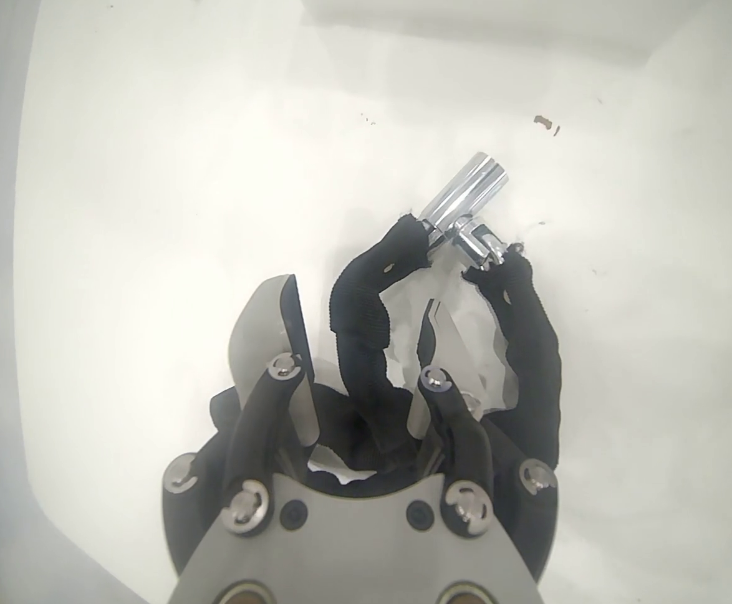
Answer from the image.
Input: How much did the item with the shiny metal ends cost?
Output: Can't tell from the photo.
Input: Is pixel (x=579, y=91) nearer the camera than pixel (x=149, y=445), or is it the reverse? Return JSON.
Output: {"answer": "pixel (x=579, y=91)"}
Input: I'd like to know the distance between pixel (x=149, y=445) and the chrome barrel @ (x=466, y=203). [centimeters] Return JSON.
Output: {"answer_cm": 28.5}
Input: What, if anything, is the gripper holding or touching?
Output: A black, fabric-like looped item appears to be between and around the gripper's fingers.
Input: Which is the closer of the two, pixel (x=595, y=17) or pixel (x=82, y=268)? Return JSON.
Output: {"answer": "pixel (x=595, y=17)"}
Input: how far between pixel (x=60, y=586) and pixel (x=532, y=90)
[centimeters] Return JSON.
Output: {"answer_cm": 64.9}
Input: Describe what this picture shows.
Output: A two-fingered robot gripper reaches over a white surface, with a black cord-like loop that has shiny metal ends around its fingers.
